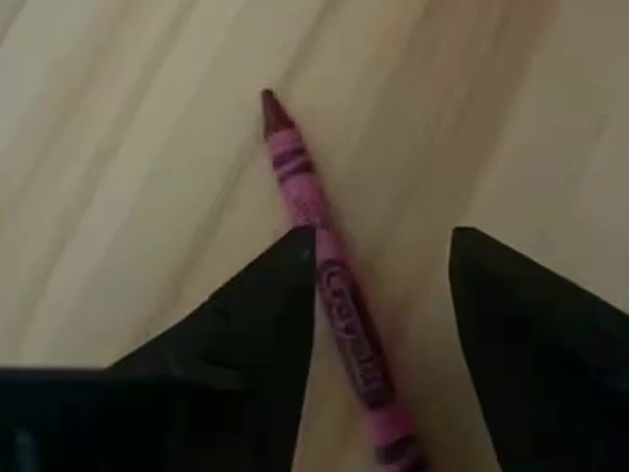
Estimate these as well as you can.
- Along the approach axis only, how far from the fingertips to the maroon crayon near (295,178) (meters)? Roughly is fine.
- Around 0.02 m.
